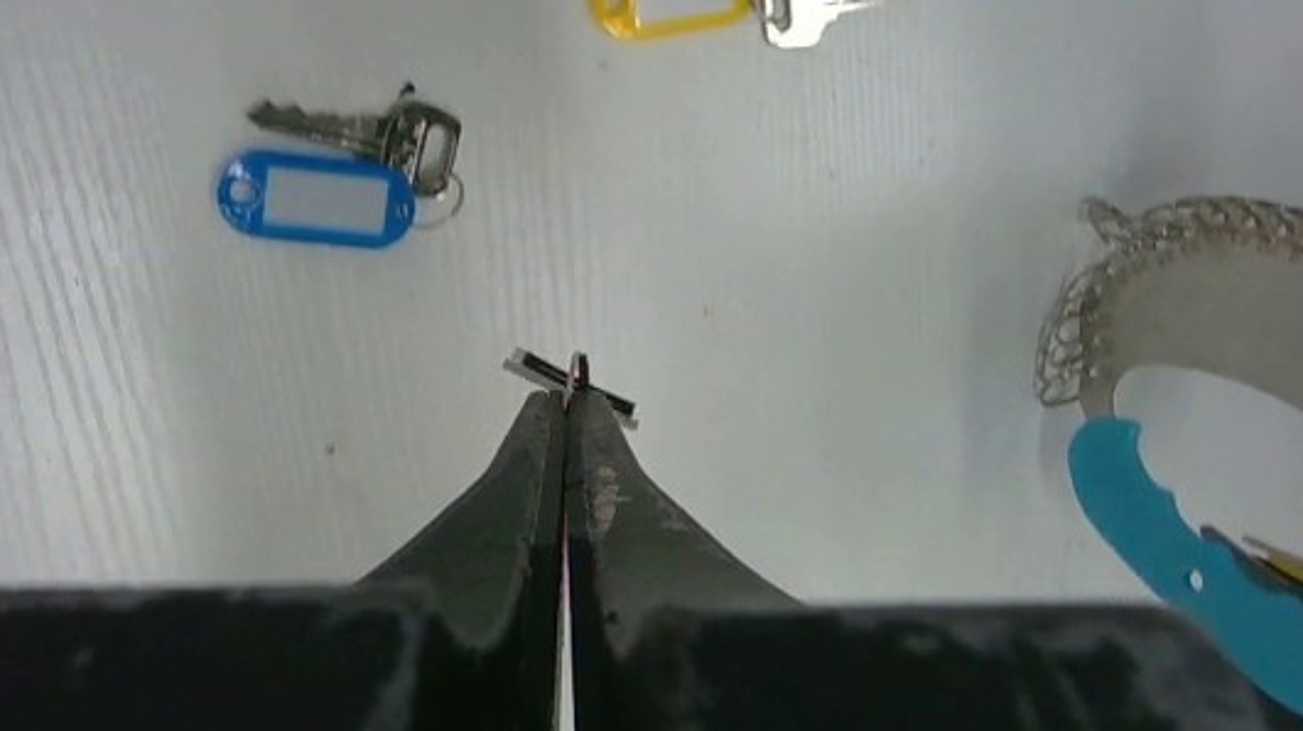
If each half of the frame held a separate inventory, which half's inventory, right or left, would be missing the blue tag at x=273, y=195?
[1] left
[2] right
2

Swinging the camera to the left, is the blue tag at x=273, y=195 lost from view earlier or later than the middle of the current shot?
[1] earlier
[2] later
2

